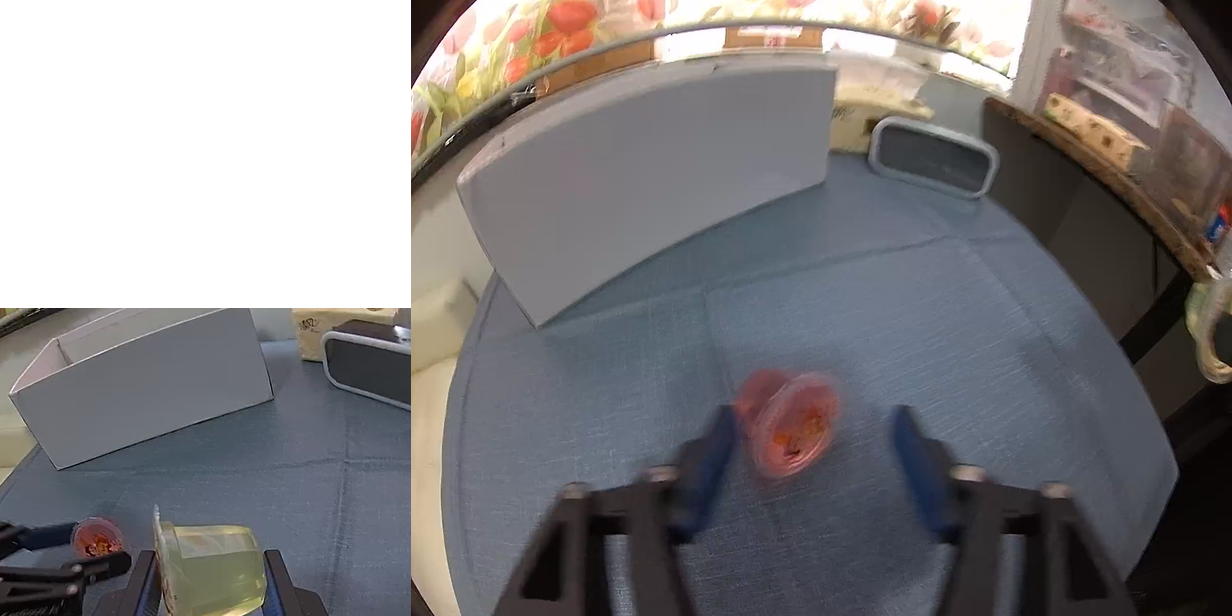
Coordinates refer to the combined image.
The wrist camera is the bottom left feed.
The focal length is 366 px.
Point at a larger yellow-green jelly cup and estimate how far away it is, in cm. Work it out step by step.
Position in the image: (212, 574)
Opposite edges: (161, 578), (263, 560)
Apparent size = √((263 - 161)² + (578 - 560)²) = 104 px
Physical size ≈ 3.3 cm
Depth = focal length · physical size / apparent size = 366 · 3.3 / 104 = 11.6 cm
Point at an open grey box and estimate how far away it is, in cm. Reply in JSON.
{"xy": [148, 371], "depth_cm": 37.5}
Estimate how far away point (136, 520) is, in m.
0.328
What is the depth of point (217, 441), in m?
0.383
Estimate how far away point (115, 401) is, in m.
0.392
